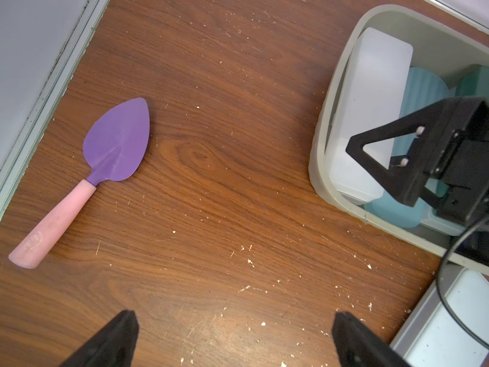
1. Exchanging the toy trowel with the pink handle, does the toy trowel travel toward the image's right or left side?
left
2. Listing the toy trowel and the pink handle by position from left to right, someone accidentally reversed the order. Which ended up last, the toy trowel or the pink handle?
the pink handle
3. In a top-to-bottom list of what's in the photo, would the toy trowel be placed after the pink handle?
no
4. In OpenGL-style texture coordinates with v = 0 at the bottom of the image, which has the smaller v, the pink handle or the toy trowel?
the pink handle
